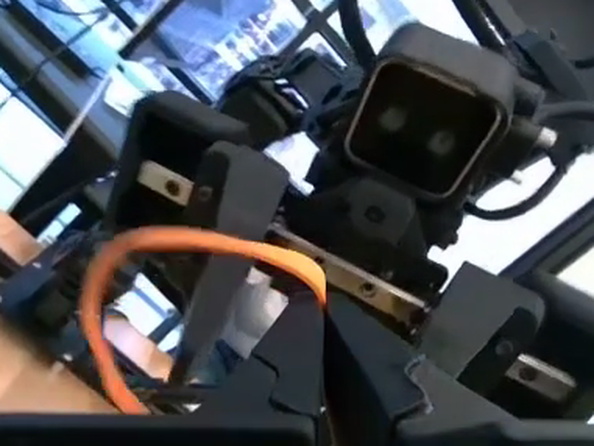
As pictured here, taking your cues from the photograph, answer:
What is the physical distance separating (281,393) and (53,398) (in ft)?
1.930

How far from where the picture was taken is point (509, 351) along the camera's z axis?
161mm

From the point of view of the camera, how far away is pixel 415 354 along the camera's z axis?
7.7 centimetres

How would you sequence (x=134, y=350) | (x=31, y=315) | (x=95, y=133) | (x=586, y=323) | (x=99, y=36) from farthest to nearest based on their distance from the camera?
(x=99, y=36)
(x=95, y=133)
(x=134, y=350)
(x=31, y=315)
(x=586, y=323)

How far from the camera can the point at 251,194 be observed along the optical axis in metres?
0.160

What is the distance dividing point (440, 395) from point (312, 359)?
1.9 centimetres

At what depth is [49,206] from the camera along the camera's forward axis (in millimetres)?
811

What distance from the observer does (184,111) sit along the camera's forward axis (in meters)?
0.175

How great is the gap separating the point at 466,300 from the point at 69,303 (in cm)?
54.4

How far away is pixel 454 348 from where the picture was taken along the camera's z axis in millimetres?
150

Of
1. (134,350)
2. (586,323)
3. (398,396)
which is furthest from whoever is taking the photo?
(134,350)

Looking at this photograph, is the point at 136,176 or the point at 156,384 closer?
the point at 136,176

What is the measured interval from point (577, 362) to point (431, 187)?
0.077 m

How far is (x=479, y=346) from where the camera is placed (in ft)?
0.494

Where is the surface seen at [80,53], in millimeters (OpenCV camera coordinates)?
(-414, -322, 936)

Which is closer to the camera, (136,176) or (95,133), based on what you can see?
(136,176)

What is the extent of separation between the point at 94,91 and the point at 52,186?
7.80 inches

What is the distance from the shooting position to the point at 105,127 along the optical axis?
2.864 ft

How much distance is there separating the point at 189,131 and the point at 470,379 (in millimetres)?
125

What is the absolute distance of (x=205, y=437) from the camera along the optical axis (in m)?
0.035

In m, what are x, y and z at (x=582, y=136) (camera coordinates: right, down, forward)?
(0.134, -0.041, 0.245)

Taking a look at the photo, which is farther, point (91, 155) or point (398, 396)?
point (91, 155)

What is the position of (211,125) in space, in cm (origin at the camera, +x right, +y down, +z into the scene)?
(-3.0, -3.4, 17.5)
